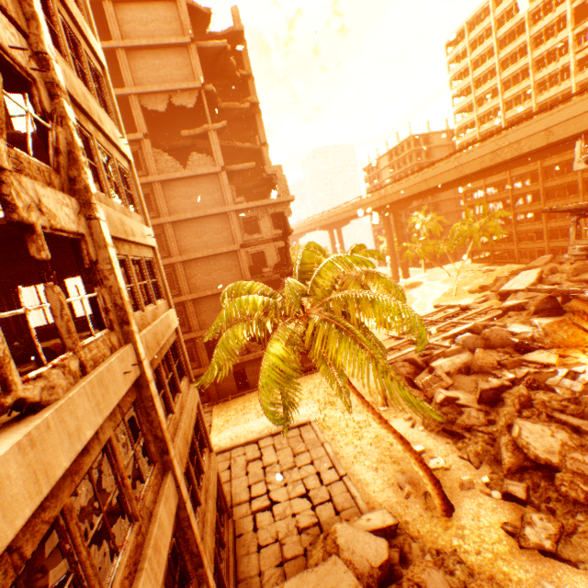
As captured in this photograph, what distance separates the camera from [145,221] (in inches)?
413

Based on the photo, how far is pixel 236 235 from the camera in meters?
24.0

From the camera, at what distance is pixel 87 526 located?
4.96 metres

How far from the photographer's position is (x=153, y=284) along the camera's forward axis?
9.91m

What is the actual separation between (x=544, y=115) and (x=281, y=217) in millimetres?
28055

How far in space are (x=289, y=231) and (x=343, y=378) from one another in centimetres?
1865

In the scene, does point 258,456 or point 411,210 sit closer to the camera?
point 258,456

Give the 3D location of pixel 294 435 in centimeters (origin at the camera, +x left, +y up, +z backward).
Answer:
(-3, -837, -1733)

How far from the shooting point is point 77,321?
10.3 meters

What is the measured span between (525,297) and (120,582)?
33439mm

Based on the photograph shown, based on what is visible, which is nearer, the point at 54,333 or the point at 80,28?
the point at 80,28

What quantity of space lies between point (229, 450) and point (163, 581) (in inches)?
507

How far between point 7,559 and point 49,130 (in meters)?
6.08

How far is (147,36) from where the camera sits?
21531 mm

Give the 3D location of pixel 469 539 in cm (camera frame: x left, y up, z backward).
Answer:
(-593, -828, -991)

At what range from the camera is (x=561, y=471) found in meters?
10.6

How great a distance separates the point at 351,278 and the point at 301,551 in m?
13.0

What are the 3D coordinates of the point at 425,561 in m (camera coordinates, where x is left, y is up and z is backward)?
(-3.59, -7.29, -8.00)

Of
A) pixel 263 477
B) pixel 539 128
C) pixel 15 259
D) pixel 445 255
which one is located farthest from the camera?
pixel 445 255

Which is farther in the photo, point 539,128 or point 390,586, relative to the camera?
point 539,128

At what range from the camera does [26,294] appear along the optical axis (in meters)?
78.4

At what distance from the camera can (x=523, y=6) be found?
6230 mm

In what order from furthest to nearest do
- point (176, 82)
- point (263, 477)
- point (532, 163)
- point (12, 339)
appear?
1. point (532, 163)
2. point (176, 82)
3. point (263, 477)
4. point (12, 339)
